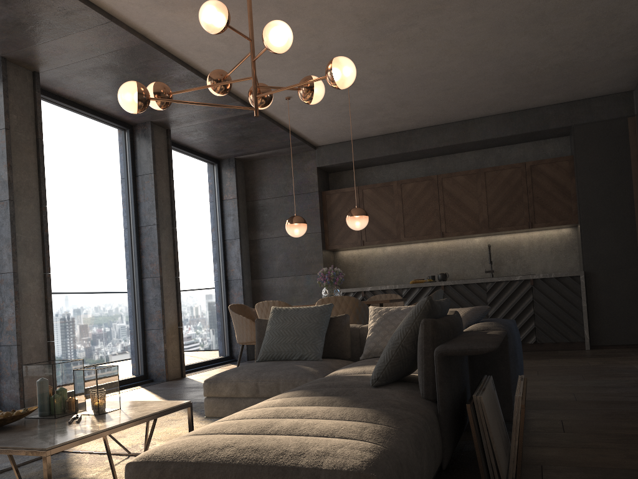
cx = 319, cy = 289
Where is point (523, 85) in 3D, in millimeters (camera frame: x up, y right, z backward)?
(2286, 2294, -6166)

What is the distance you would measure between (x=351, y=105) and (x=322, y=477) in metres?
5.60

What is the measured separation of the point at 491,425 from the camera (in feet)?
7.48

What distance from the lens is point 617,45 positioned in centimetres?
528

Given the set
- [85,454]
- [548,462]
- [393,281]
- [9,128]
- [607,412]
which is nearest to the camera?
[548,462]

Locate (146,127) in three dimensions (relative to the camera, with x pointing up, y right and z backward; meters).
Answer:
(1.88, -2.01, -6.38)

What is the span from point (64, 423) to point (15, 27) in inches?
129

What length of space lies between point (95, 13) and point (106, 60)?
0.78 meters

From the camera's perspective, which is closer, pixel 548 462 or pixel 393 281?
pixel 548 462

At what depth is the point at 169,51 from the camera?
15.7 feet

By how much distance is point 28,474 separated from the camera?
279 cm

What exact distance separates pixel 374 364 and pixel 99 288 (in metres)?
3.62

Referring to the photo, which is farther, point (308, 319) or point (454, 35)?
point (454, 35)

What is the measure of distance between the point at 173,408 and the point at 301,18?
3.26m

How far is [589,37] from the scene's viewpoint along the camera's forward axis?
5.06 meters

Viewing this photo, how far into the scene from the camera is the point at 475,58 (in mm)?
5372

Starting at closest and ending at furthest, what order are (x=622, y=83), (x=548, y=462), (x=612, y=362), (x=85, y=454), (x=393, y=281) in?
(x=548, y=462)
(x=85, y=454)
(x=612, y=362)
(x=622, y=83)
(x=393, y=281)

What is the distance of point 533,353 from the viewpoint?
6.68 m

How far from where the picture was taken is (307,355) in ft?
12.8

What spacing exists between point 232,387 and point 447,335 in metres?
1.67

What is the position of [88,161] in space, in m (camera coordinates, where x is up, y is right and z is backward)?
(1.35, -2.44, -5.81)

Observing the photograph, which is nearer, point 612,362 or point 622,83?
point 612,362

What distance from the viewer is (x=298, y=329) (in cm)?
402
